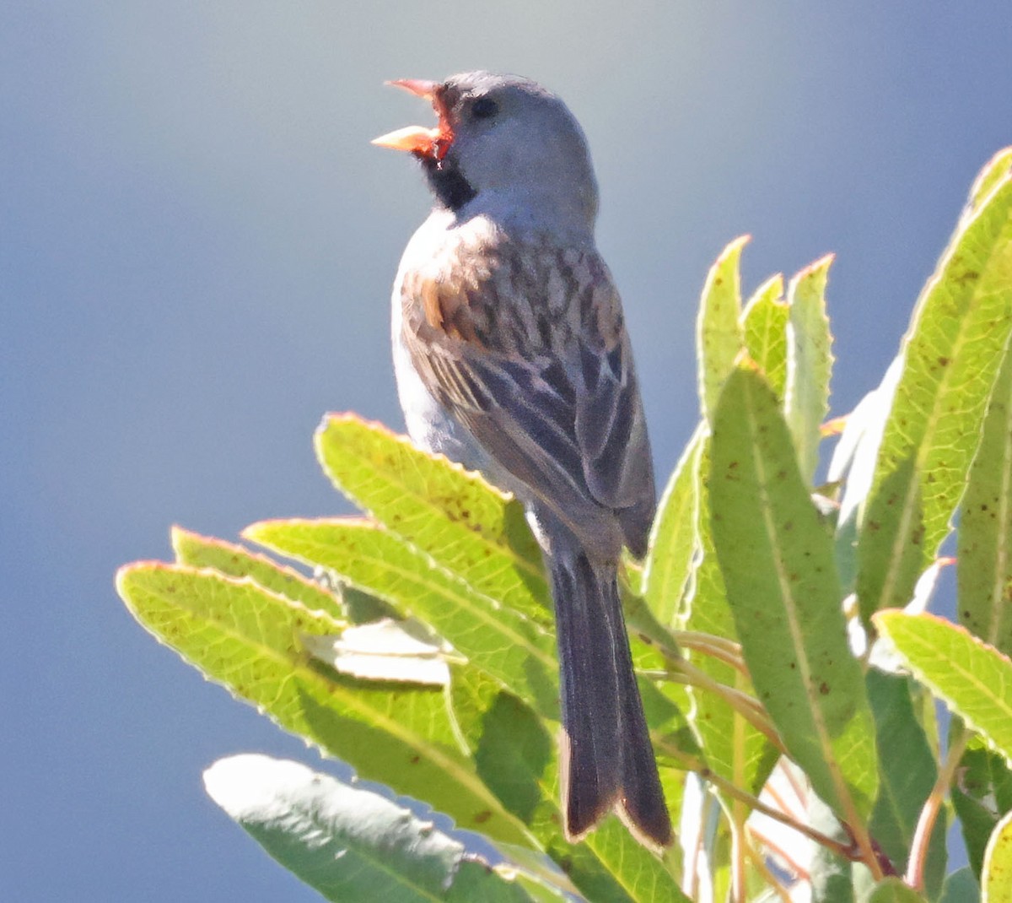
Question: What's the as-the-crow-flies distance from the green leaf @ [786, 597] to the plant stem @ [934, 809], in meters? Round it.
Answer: Straight line: 0.04 m.

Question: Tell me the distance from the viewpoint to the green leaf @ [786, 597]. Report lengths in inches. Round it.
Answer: Estimated at 11 in.

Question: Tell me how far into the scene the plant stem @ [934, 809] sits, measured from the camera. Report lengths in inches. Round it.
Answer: About 11 in.

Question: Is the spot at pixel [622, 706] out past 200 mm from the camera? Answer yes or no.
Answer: yes

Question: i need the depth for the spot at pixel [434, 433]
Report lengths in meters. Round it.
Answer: Estimated at 0.40 m.

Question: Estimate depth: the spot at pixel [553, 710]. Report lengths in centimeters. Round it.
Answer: I'd say 29 cm.

